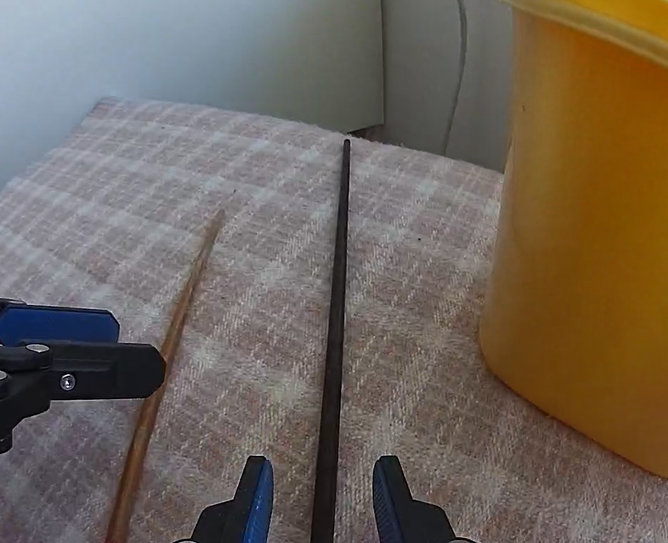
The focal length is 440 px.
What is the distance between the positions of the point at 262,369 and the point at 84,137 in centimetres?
31.2

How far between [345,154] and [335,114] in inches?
12.10

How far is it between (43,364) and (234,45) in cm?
42.1

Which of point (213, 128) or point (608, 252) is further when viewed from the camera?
point (213, 128)

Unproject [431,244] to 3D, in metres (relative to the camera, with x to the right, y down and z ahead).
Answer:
(0.047, -0.014, 0.206)

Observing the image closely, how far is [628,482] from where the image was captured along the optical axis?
4.65 inches

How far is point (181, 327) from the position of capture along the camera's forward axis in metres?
0.18

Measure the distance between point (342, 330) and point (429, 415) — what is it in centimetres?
4.9

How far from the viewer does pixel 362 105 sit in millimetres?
549

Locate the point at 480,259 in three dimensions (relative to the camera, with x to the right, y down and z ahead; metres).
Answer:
(0.069, -0.008, 0.199)

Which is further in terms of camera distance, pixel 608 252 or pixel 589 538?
pixel 589 538

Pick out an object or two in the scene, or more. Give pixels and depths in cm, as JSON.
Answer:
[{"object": "yellow container", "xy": [649, 254], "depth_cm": 7.7}, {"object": "black chopstick", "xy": [336, 339], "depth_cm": 16.7}, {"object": "brown chopstick", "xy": [142, 434], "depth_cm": 14.4}]

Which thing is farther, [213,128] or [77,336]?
[213,128]

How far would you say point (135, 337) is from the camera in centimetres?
17.7

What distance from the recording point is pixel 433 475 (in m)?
0.13

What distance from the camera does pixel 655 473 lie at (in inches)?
4.56

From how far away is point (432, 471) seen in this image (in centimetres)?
13.0

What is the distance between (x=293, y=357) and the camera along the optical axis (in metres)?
0.17
